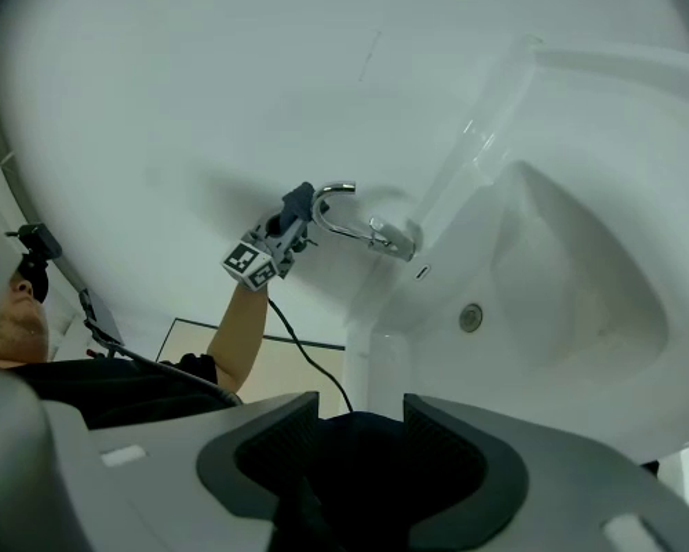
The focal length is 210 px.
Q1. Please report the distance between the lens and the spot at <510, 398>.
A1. approx. 26.4 cm

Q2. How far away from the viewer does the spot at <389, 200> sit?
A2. approx. 47.2 cm

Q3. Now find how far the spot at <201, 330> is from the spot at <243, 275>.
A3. approx. 106.3 cm

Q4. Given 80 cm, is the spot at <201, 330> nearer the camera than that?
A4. nope

